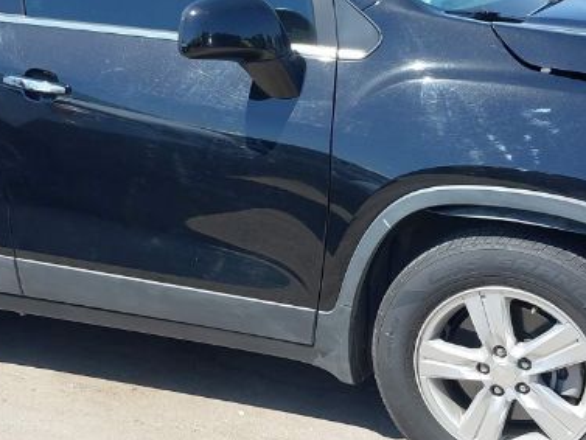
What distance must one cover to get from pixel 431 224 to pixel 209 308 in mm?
779

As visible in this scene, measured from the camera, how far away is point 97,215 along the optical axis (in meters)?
3.66

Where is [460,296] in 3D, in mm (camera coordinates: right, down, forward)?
(475, 215, 3186)

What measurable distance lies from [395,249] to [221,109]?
2.21 ft

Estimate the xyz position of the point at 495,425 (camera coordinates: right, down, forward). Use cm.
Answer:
(58, 59, 326)

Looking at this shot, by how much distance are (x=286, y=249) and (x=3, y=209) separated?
106 cm

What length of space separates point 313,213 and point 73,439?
1.22 m

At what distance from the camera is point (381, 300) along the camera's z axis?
3409mm

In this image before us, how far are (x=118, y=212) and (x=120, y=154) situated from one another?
0.19 m

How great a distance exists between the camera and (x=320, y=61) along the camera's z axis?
3.29 metres

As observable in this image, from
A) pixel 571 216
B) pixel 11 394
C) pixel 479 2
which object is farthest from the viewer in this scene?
pixel 11 394

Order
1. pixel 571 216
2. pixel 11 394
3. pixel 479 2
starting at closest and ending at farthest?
pixel 571 216 < pixel 479 2 < pixel 11 394

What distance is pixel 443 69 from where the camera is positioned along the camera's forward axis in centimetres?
314

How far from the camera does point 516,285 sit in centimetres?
309

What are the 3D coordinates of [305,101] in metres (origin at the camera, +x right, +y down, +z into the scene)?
(0.04, -0.35, 3.28)

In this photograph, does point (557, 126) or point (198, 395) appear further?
point (198, 395)

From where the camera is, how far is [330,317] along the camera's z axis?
3.41m

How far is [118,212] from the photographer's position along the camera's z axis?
3619mm

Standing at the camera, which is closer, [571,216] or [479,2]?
[571,216]

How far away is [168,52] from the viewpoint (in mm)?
3491

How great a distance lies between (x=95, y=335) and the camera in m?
4.73

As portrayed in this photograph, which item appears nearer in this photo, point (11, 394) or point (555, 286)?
point (555, 286)

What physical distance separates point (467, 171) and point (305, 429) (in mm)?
1215
